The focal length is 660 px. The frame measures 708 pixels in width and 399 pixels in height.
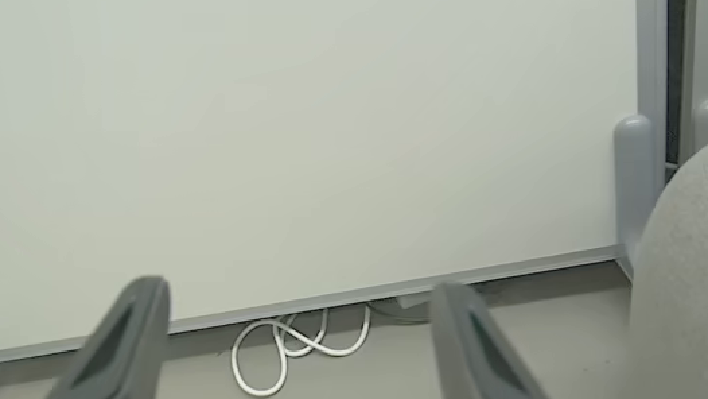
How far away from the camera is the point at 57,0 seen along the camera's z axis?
686mm

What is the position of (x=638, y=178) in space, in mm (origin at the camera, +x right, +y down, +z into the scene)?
(319, -22, 770)

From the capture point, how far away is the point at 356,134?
752 millimetres

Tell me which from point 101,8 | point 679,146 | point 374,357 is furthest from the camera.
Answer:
point 374,357

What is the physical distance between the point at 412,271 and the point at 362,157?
17.0 centimetres

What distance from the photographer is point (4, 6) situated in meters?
0.69

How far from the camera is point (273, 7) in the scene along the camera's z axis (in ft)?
2.26

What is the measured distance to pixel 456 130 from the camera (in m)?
0.75

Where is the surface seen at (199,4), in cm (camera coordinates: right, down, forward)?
(-16.1, -20.0, 68.9)

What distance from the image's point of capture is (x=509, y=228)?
2.648 ft

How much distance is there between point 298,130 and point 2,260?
44.5 cm

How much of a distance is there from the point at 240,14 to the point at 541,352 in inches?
20.41

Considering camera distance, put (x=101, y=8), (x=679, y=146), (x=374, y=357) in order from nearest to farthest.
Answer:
1. (x=101, y=8)
2. (x=679, y=146)
3. (x=374, y=357)

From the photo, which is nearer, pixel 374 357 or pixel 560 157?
pixel 560 157

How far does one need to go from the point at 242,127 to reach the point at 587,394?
48.4 centimetres

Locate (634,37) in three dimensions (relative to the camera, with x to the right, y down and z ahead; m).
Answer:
(0.282, -0.163, 0.703)

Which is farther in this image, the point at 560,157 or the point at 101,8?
the point at 560,157

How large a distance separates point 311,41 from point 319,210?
20.2 centimetres

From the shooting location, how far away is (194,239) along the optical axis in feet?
2.69

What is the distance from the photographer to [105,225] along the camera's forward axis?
81.1cm

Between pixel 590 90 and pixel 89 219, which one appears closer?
pixel 590 90

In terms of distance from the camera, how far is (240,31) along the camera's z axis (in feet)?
2.30

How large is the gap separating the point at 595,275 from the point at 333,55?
469mm
